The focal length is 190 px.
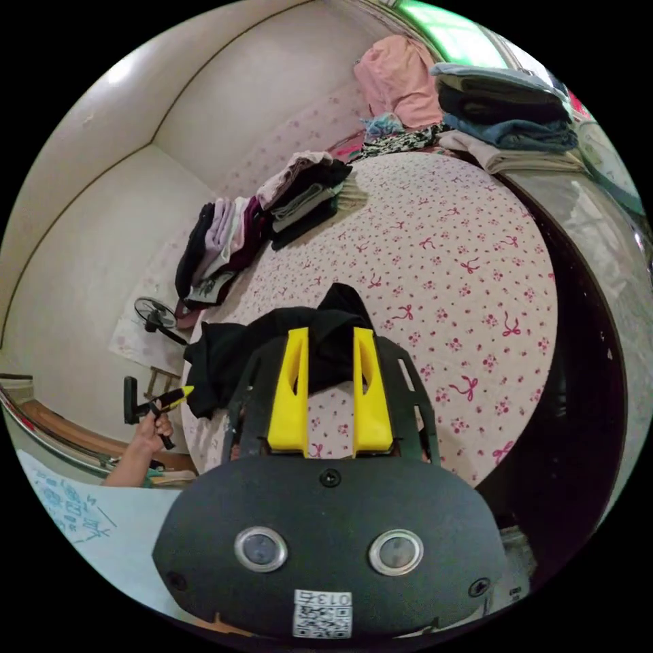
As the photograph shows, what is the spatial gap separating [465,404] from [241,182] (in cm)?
300.2

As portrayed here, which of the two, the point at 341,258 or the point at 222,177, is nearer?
the point at 341,258

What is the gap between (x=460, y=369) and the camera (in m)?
0.177

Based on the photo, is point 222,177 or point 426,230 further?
point 222,177

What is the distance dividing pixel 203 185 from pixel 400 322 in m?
3.238

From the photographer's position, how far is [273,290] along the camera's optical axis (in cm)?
48.3

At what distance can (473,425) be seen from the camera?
5.71 inches

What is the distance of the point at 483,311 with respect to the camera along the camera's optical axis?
0.182m

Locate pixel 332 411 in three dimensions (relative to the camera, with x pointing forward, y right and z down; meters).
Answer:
(0.246, 0.006, 0.110)

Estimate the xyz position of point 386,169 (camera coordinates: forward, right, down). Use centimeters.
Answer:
(45.9, 18.4, -51.0)

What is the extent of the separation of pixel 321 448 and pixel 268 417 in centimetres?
20.5

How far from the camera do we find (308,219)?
49.9 cm

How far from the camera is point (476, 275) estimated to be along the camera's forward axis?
7.95 inches

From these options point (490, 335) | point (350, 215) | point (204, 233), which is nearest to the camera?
point (490, 335)

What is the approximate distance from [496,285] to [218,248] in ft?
2.319

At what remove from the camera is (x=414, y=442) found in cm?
5.8

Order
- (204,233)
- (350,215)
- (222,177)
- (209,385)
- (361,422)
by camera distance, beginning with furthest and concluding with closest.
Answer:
(222,177)
(204,233)
(350,215)
(209,385)
(361,422)

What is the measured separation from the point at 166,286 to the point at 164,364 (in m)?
0.788

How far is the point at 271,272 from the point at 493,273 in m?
0.537

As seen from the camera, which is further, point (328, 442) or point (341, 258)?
point (341, 258)

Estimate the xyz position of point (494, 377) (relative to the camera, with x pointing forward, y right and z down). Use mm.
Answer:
(151, 175, 49)

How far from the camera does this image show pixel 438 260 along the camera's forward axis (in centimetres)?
24.5

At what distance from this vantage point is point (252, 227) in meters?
0.624
